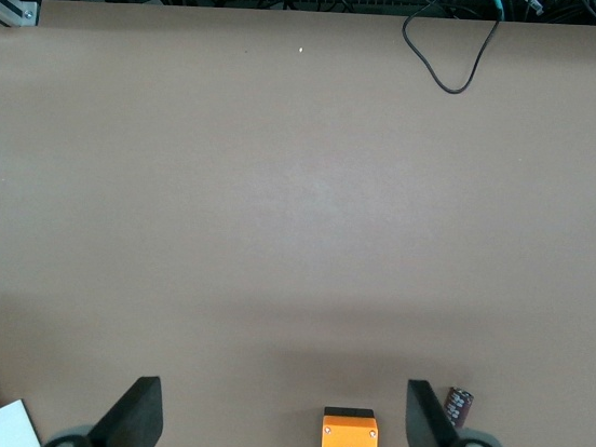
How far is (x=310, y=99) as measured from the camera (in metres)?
0.61

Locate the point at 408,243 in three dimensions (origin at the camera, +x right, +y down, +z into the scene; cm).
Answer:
(15.8, 2.9, 59.0)

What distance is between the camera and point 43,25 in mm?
651

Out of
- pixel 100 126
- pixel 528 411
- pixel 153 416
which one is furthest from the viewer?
pixel 100 126

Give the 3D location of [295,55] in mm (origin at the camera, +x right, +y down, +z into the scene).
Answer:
(-4, -243, 613)

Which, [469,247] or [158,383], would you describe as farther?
[469,247]

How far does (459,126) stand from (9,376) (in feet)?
2.51

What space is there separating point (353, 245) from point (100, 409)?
45.1cm

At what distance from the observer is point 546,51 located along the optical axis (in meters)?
0.58

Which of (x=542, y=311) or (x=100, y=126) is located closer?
(x=542, y=311)

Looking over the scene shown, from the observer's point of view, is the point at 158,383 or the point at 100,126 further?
the point at 100,126

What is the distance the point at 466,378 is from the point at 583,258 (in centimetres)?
23.6

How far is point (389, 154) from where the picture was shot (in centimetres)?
59.6

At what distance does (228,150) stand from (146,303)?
257 mm

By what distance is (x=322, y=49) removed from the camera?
61.0cm

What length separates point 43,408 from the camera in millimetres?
634

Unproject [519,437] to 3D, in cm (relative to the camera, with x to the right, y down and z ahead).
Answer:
(31.5, 30.5, 56.6)

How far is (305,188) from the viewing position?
1.989 ft

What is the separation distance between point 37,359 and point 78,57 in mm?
458

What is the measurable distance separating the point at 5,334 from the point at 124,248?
0.748 feet

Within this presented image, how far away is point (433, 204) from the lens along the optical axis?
58.8 centimetres

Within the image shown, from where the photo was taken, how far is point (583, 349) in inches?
22.11

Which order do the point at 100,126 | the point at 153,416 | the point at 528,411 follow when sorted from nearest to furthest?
the point at 153,416 < the point at 528,411 < the point at 100,126
